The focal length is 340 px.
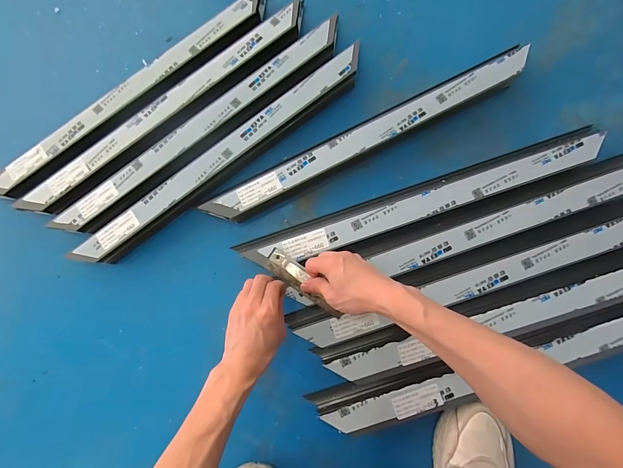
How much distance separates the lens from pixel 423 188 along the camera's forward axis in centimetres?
56.3

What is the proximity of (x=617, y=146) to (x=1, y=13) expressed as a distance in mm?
1178

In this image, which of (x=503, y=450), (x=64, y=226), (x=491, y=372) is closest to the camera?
(x=491, y=372)

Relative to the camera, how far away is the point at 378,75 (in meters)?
0.614

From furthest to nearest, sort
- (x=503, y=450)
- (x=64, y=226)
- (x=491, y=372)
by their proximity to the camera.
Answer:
(x=64, y=226) → (x=503, y=450) → (x=491, y=372)

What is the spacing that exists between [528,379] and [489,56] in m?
0.521

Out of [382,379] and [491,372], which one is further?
[382,379]

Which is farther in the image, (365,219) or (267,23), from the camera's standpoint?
(267,23)

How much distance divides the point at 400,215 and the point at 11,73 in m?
0.781

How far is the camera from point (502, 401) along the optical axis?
31.0 cm

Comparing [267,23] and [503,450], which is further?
[267,23]

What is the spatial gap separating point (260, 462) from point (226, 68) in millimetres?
645

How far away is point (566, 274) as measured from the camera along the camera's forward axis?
0.504 metres

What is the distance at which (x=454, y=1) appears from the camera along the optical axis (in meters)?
0.626

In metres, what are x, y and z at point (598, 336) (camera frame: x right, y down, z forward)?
(0.419, 0.150, 0.492)

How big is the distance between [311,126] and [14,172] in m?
0.513

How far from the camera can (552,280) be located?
504 millimetres

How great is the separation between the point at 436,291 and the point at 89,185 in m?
0.586

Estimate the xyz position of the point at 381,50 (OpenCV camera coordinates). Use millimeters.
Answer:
(128, -336, 619)

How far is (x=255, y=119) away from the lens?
0.561 meters

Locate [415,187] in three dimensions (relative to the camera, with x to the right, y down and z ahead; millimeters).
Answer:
(176, -79, 571)

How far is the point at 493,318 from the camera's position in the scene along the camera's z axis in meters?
0.501

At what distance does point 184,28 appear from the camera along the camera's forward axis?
667mm
